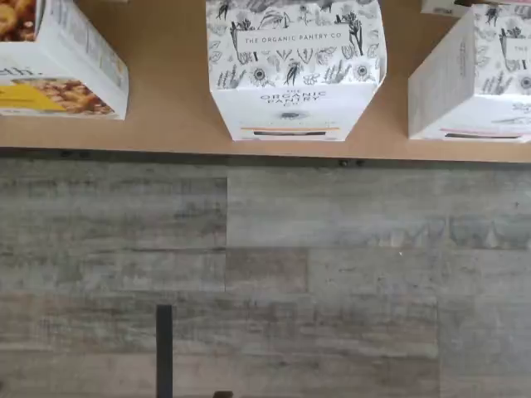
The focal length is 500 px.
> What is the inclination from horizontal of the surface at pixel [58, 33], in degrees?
~89°
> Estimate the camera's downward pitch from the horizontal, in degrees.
~86°
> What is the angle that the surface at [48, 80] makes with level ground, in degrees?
~87°
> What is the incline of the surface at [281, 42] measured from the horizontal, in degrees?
~5°
